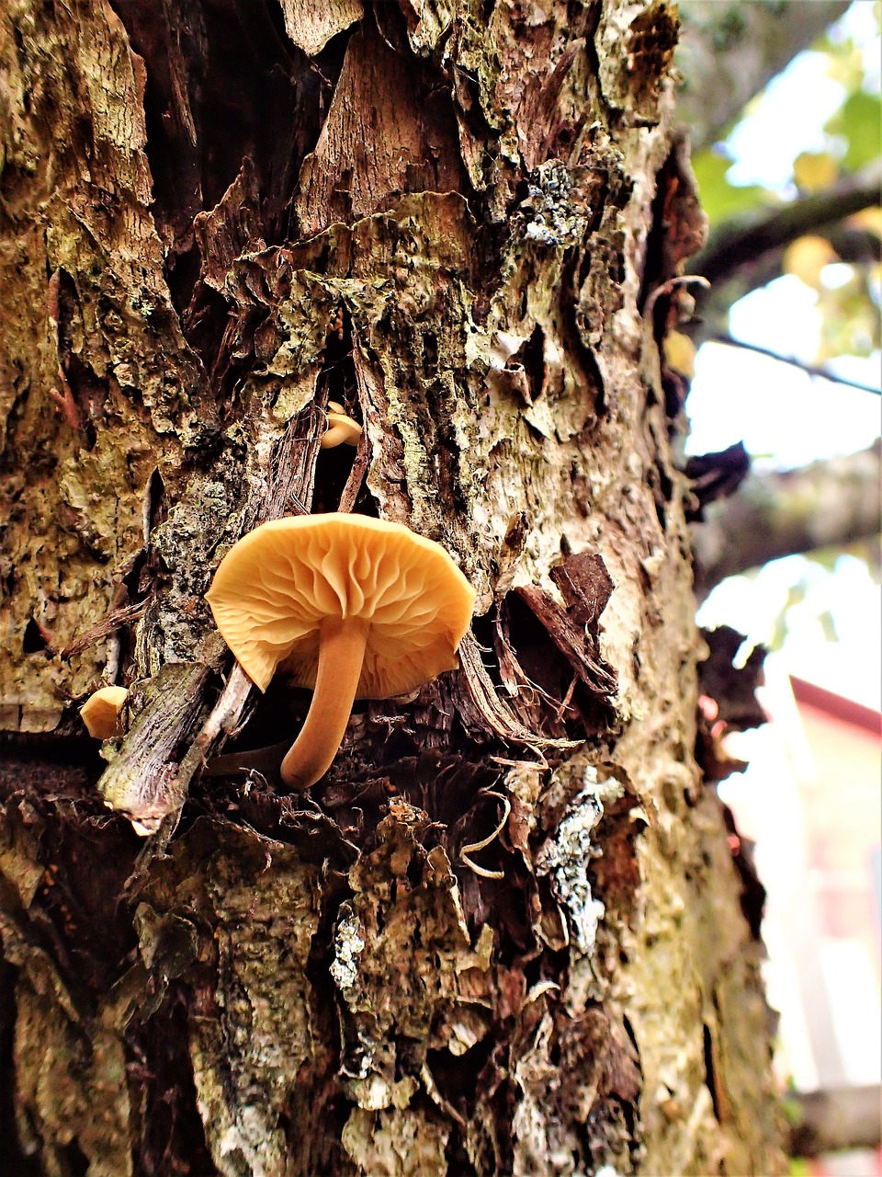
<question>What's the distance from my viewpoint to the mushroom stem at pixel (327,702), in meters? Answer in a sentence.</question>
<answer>The camera is separated from the mushroom stem at pixel (327,702) by 0.126 m.</answer>
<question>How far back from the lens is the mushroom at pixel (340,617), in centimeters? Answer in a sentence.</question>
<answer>Relative to the camera, the mushroom at pixel (340,617) sits at a depth of 14.1 cm.</answer>
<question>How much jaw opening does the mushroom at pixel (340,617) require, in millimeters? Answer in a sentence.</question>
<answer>The real-world width of the mushroom at pixel (340,617) is close to 34 mm.</answer>
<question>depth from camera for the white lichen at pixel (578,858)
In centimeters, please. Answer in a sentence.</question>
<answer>The white lichen at pixel (578,858) appears at a camera distance of 12.7 cm.</answer>
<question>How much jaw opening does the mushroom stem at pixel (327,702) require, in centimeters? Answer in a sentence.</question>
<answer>The breadth of the mushroom stem at pixel (327,702) is about 0.5 cm.</answer>
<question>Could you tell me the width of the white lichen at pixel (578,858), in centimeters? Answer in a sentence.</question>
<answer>The white lichen at pixel (578,858) measures 0.7 cm across.</answer>
